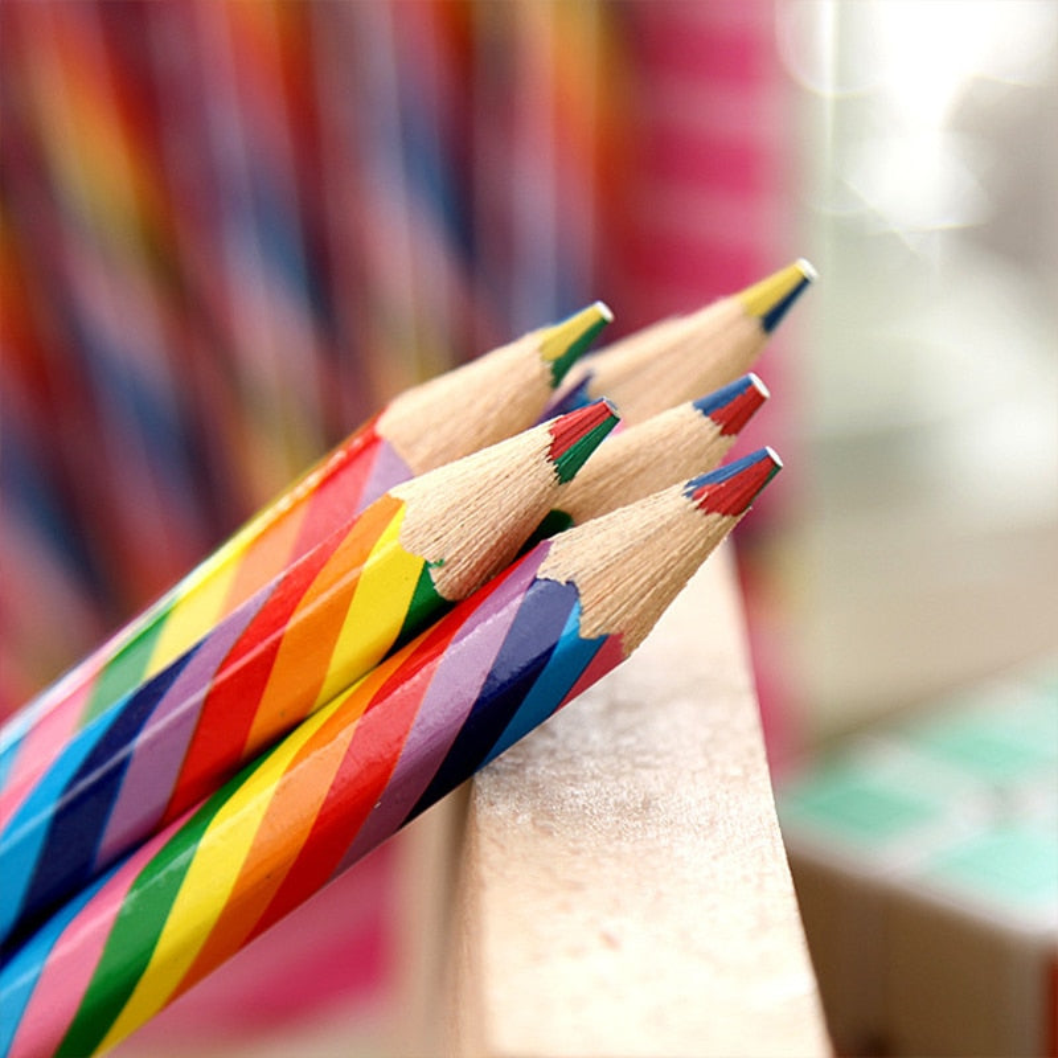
From the viewpoint of this photo, the rainbow striped pencil seen at column 685, row 352 is 128 mm away.
Looking through the camera, pixel column 115, row 787 is about 119 mm away.
From the rainbow striped pencil seen at column 685, row 352 to pixel column 541, row 902 it is 38 mm.
Along the camera's viewing axis, pixel column 724, row 729 is 123 mm out.
